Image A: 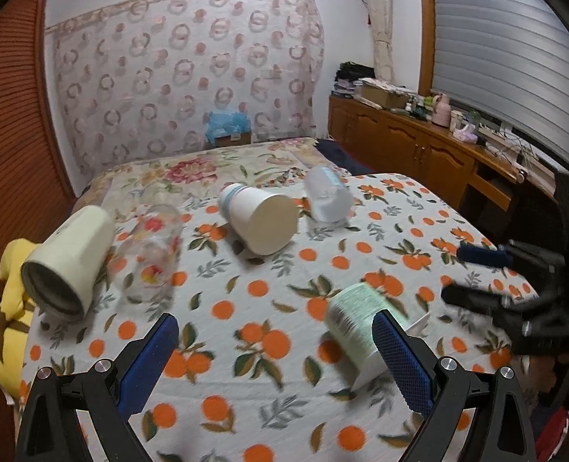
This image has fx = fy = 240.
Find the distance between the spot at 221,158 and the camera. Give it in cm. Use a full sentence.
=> The estimated depth of the spot at 221,158 from the camera is 123.4 centimeters.
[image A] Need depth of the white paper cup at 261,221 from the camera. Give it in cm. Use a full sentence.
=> Along the camera's viewing axis, the white paper cup at 261,221 is 24.5 centimeters out.
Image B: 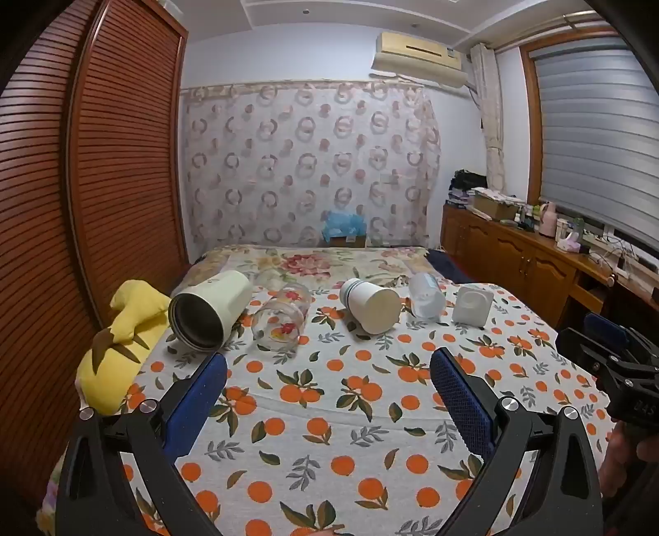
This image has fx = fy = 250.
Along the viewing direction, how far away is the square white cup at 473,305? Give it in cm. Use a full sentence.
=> Seen from the camera, the square white cup at 473,305 lies at a depth of 36.7 centimeters.
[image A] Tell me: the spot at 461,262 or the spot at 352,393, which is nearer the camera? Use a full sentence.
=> Comparing how far the spot at 461,262 and the spot at 352,393 are from the camera, the nearer is the spot at 352,393.
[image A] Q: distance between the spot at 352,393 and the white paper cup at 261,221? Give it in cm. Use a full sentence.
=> The distance from the spot at 352,393 to the white paper cup at 261,221 is 18.1 centimeters.
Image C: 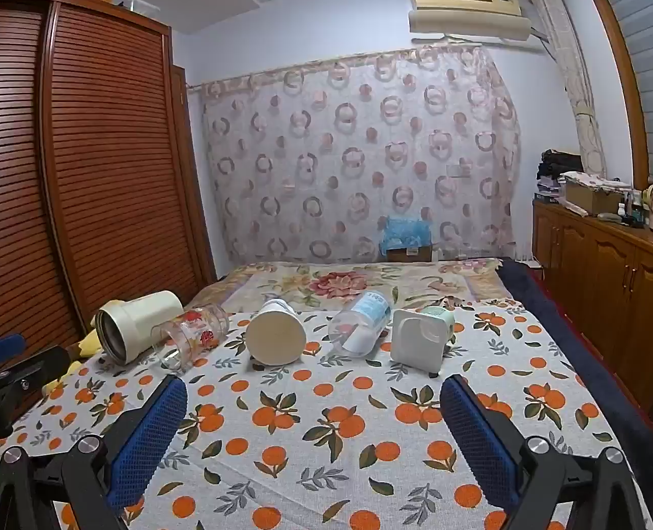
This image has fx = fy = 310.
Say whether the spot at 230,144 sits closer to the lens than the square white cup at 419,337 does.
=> No
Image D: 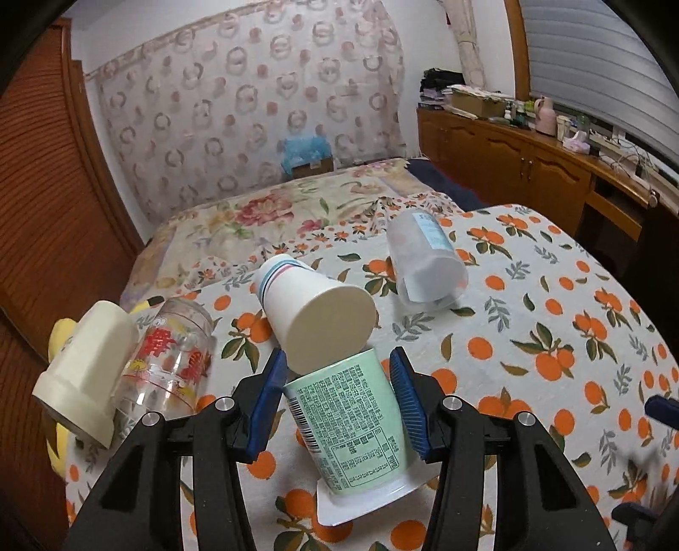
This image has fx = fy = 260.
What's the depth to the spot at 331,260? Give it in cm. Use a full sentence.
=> Relative to the camera, the spot at 331,260 sits at a depth of 28.3 centimeters.
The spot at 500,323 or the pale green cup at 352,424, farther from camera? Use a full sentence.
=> Of the pair the spot at 500,323 and the pale green cup at 352,424, the one farther out is the spot at 500,323.
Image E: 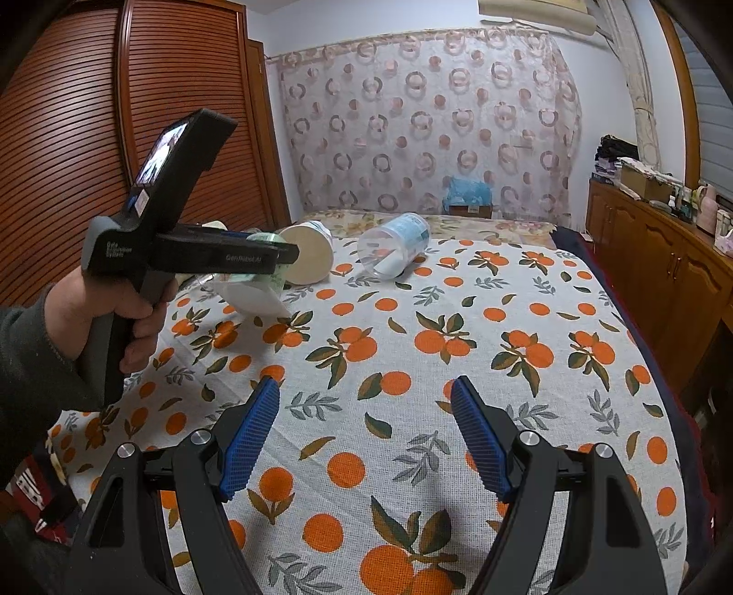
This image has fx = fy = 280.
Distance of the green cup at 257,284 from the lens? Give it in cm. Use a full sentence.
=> The camera is separated from the green cup at 257,284 by 20.8 centimeters.
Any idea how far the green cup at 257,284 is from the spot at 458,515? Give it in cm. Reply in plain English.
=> Straight-line distance, the green cup at 257,284 to the spot at 458,515: 20.4 centimeters.
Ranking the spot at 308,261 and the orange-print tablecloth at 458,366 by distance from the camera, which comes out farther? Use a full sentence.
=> Between the orange-print tablecloth at 458,366 and the spot at 308,261, the one that lies farther from the camera is the spot at 308,261.
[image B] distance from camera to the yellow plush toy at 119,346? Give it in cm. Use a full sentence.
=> The camera is separated from the yellow plush toy at 119,346 by 39.7 centimeters.
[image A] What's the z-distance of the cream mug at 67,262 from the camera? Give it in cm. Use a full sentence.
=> The cream mug at 67,262 is at a depth of 15.9 centimeters.
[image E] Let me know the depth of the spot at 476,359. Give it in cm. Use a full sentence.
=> The spot at 476,359 has a depth from the camera of 19.4 centimeters.
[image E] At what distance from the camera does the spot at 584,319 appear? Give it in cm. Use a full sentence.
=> From where the picture was taken, the spot at 584,319 is about 20.7 centimeters away.
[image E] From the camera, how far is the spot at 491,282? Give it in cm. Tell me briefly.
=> The spot at 491,282 is at a depth of 28.0 centimeters.
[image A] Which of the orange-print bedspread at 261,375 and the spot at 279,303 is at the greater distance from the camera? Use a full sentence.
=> Comparing the orange-print bedspread at 261,375 with the spot at 279,303, the object at greater depth is the spot at 279,303.
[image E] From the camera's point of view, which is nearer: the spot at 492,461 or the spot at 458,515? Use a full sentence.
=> Measured from the camera, the closer of the spot at 492,461 and the spot at 458,515 is the spot at 492,461.
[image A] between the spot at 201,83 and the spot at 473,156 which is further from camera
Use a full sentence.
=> In terms of distance to the camera, between the spot at 201,83 and the spot at 473,156 the larger belongs to the spot at 201,83.
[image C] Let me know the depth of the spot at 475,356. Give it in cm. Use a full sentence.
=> The image puts the spot at 475,356 at a depth of 32.3 centimeters.
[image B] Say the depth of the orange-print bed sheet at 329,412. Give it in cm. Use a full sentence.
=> The image puts the orange-print bed sheet at 329,412 at a depth of 23.8 centimeters.
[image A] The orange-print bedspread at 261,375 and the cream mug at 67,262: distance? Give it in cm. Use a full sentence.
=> The distance of the orange-print bedspread at 261,375 from the cream mug at 67,262 is about 20.6 centimeters.
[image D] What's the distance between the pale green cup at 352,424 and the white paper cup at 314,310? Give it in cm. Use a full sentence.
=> The distance from the pale green cup at 352,424 to the white paper cup at 314,310 is 7.5 centimeters.
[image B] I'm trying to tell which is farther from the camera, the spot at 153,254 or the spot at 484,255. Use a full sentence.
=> Of the pair the spot at 153,254 and the spot at 484,255, the one farther out is the spot at 484,255.
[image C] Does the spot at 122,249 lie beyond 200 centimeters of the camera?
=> No
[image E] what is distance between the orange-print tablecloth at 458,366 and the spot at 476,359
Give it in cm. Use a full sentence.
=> In the real scene, the orange-print tablecloth at 458,366 and the spot at 476,359 are separated by 1.6 centimeters, point to point.
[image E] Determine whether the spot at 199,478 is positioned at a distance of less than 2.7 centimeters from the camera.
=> No
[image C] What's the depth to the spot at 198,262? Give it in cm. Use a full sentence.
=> The image puts the spot at 198,262 at a depth of 150.0 centimeters.
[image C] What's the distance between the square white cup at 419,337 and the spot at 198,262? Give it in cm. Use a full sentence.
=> The straight-line distance between the square white cup at 419,337 and the spot at 198,262 is 140.1 centimeters.
